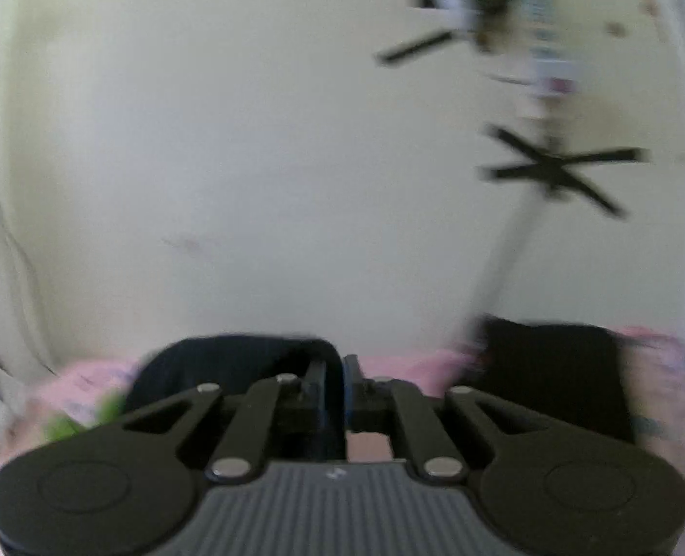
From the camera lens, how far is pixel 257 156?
0.483 m

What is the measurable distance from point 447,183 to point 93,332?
72.9 cm

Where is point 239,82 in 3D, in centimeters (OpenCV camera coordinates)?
(-15.1, -28.8, 46.1)

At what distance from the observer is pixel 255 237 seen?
0.511m

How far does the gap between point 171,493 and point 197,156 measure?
0.540m

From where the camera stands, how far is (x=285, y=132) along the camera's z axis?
0.468m

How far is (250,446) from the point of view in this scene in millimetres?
62

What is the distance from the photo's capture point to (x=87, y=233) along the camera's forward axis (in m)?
0.575

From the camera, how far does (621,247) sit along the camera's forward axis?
0.409 meters

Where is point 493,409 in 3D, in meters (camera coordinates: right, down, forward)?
(0.037, 0.032, 0.079)

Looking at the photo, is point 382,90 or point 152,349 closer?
point 382,90

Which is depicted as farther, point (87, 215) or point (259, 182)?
point (87, 215)

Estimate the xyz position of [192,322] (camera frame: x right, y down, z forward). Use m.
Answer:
(-0.252, 0.075, 0.568)

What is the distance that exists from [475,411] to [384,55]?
1.565 ft

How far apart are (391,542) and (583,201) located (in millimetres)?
515

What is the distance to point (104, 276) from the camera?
1.928 ft

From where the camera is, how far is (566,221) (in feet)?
1.385

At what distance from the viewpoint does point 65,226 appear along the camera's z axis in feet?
1.916

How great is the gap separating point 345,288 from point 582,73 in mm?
479

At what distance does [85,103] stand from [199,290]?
0.457 metres
